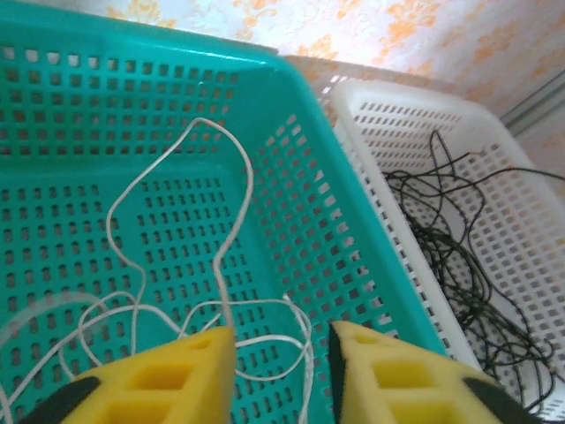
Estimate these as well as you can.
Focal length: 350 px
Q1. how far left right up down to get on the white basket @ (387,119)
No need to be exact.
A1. right 10cm, up 0cm

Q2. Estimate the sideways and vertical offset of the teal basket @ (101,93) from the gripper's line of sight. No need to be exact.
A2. left 12cm, up 4cm

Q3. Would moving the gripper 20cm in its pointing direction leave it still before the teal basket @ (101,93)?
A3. nope

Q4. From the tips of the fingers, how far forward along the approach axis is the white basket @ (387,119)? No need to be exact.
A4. around 29cm

